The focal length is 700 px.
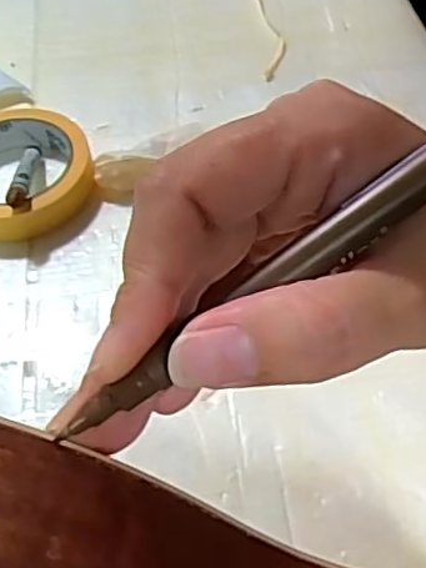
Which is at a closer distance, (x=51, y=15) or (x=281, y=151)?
(x=281, y=151)

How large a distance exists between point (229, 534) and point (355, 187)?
0.087 metres

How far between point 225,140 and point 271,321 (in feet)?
0.131

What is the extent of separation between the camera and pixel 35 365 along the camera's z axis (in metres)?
0.403

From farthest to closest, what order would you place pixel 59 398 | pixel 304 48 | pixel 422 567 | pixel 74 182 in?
pixel 304 48
pixel 74 182
pixel 59 398
pixel 422 567

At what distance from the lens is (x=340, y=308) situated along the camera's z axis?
0.137 m

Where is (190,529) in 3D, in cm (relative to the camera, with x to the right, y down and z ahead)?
(-0.5, 5.5, 16.5)

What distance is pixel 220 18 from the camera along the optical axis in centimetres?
58.5

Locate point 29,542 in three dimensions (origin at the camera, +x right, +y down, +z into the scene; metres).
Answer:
(-0.035, 0.049, 0.142)

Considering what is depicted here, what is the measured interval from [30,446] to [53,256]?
1.014ft

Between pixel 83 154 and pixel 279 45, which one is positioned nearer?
pixel 83 154

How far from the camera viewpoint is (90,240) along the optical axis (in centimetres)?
45.4

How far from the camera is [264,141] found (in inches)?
5.67

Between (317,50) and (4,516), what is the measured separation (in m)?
0.492

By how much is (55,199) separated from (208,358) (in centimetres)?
32.7

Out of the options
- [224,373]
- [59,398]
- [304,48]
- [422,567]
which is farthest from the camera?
[304,48]

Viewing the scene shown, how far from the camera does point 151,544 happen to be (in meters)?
0.158

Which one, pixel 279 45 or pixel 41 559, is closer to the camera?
pixel 41 559

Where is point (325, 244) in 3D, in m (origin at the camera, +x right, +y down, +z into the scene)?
(0.024, -0.009, 0.147)

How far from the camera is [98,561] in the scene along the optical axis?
0.486 ft

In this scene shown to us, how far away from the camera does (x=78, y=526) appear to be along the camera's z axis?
14.8 cm

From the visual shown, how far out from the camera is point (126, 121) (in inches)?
20.36

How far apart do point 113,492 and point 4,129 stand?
0.388 meters
